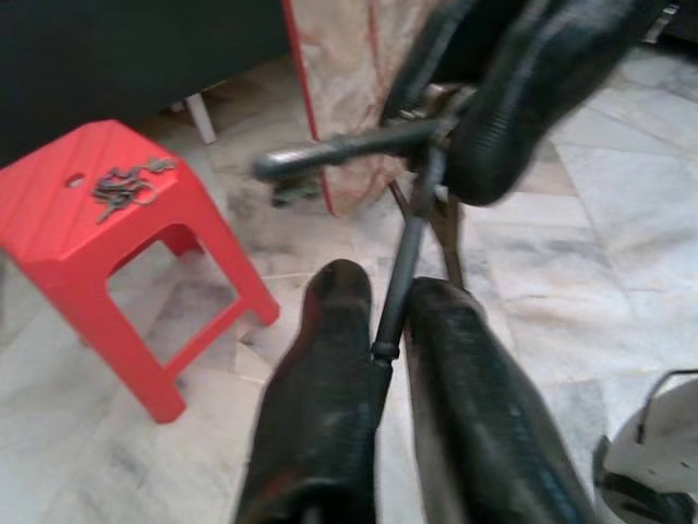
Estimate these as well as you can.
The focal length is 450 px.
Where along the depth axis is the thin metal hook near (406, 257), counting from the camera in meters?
~0.10m
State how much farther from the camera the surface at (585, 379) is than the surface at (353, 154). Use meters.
~0.78m
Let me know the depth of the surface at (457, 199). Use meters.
~0.11m
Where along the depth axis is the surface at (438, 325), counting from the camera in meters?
~0.07m
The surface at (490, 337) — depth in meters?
~0.07m
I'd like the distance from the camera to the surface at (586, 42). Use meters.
~0.09m
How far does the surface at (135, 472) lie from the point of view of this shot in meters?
~0.84m
